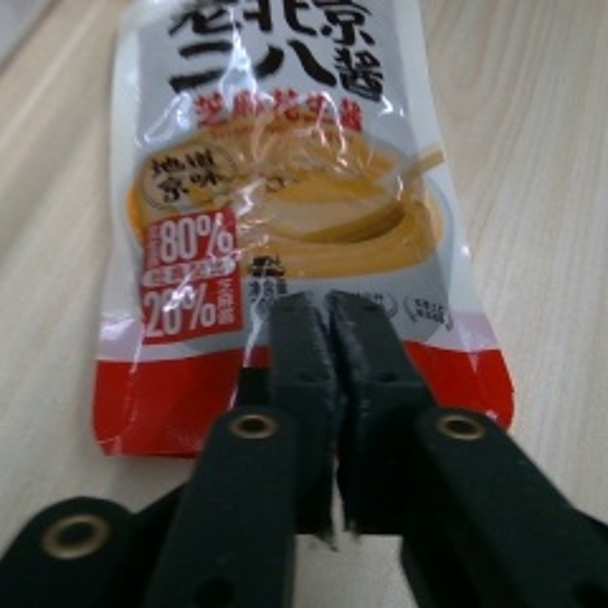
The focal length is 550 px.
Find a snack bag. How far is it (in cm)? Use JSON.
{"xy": [282, 196], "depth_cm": 13.0}
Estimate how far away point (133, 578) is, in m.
0.056
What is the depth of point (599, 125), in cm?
17.3
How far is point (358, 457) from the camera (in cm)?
7.6
